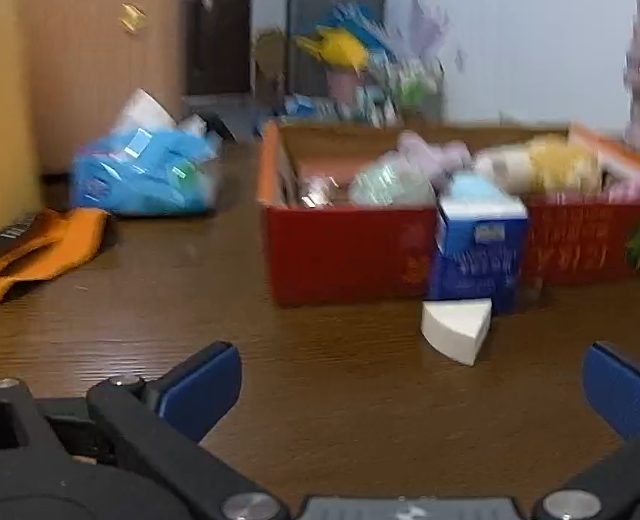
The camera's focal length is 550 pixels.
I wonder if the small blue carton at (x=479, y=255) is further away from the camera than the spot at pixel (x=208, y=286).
No

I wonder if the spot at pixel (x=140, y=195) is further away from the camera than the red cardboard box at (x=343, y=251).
Yes

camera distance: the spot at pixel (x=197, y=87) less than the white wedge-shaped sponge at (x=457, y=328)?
No

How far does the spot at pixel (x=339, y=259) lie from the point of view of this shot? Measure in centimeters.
Approx. 34.9 cm

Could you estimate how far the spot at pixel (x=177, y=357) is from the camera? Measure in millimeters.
Approx. 317 mm

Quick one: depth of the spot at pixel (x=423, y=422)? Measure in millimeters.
Approx. 267 mm

